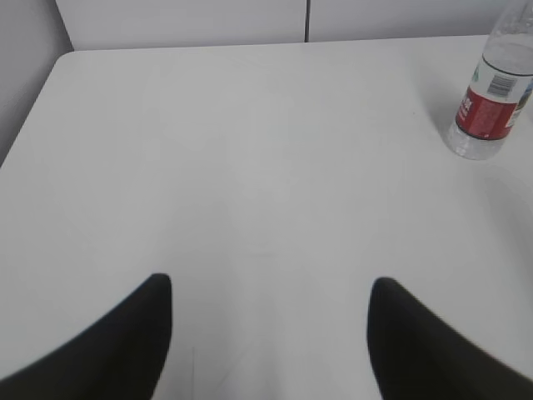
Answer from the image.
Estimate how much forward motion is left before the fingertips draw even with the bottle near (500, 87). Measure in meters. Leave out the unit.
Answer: 0.330
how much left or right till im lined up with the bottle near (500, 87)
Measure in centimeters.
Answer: right by 23.2
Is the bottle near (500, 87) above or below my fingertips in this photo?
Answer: above
